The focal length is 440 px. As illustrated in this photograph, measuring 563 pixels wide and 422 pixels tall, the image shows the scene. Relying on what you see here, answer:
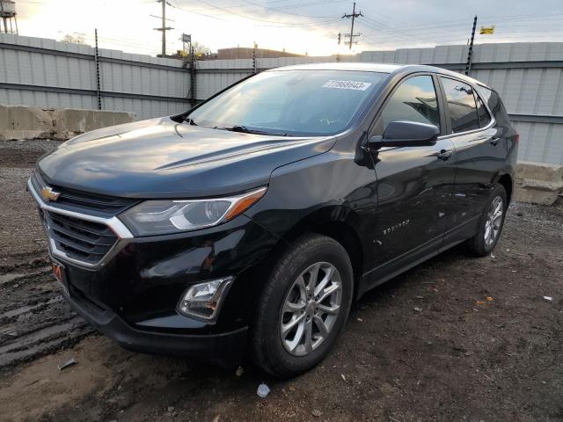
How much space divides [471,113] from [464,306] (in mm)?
1834

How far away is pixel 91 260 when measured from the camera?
2.06 metres

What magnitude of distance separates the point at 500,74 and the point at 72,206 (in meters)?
9.63

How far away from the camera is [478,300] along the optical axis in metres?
3.81

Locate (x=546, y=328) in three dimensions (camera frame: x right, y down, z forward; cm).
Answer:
(204, 90, 338)

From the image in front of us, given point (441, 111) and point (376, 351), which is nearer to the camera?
point (376, 351)

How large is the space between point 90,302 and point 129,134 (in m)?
1.14

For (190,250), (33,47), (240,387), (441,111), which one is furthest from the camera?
(33,47)

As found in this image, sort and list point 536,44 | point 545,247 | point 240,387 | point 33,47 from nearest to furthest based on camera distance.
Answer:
point 240,387
point 545,247
point 536,44
point 33,47

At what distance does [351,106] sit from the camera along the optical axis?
9.62 feet

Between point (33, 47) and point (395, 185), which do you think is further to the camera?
point (33, 47)

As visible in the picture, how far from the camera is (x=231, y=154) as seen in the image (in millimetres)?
2314

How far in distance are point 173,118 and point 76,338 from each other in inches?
71.4

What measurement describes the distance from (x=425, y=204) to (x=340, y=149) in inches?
40.6

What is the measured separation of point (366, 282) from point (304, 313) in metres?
0.66

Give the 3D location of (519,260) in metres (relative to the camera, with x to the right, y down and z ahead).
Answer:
(2.66, 0.56, 4.93)

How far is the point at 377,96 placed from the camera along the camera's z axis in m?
2.96

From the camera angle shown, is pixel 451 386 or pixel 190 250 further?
pixel 451 386

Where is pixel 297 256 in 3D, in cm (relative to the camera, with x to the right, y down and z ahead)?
(8, 23, 227)

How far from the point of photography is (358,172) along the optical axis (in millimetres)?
2645

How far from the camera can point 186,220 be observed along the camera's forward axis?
198cm

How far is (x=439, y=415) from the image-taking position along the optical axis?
2.35 m

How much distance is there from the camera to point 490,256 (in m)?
5.00
